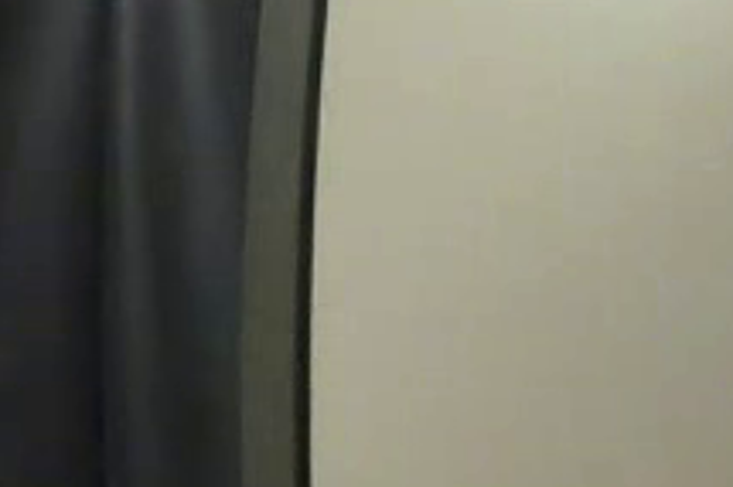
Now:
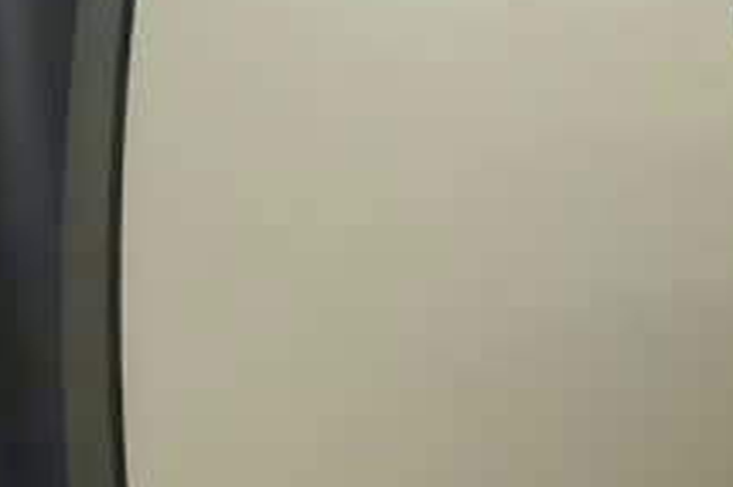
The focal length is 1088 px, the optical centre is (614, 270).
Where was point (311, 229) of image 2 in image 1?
[538, 288]
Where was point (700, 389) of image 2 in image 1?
out of view
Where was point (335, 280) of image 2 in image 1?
[565, 348]
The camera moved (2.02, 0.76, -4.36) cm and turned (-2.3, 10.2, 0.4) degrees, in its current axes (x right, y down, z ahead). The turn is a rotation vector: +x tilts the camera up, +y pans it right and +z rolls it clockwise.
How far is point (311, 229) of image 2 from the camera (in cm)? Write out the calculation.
Match in image 1: (538, 288)
Lens distortion: too large to triangulate
Depth by eye ≈ 28.8 cm
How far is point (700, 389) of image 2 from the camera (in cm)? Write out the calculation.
Match in image 1: out of view, so can't triangulate
Depth by eye ≈ 29.7 cm
